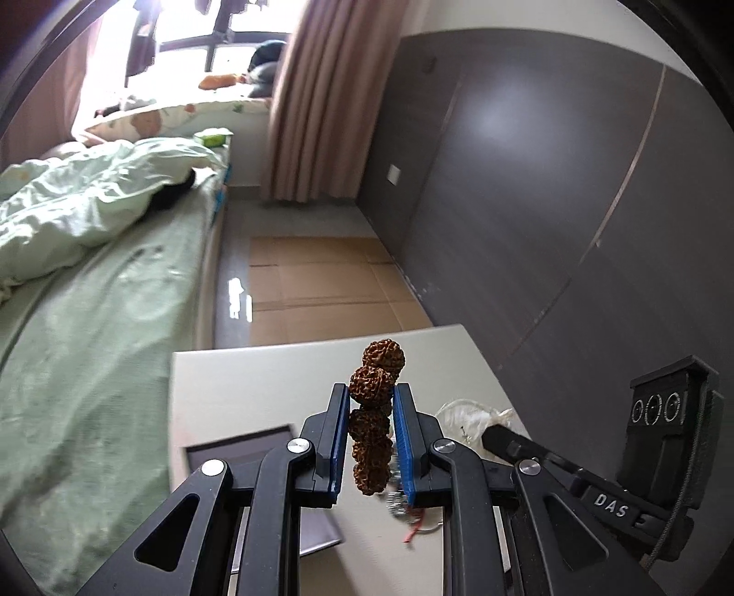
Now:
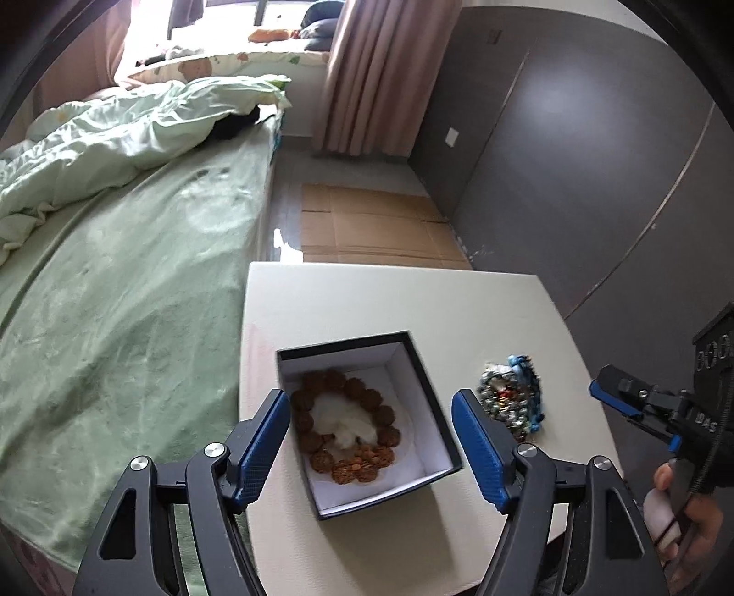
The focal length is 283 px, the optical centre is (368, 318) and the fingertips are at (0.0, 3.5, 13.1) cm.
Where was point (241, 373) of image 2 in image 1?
[171, 459]
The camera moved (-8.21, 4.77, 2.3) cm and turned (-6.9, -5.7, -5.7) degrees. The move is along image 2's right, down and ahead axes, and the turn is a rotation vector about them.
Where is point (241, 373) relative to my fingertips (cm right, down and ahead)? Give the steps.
Same point in image 1: (171, 459)
Lens distortion: too large to triangulate
Estimated depth ≈ 22.4 cm
Right of the camera ≈ -11.0 cm
Down from the camera ≈ 4.8 cm
From the fingertips = (right, down, depth) - fingertips = (-11.0, 4.8, 22.4) - (0.0, 3.5, 13.1) = (-11.0, 1.3, 9.3) cm
Between the fingers? no
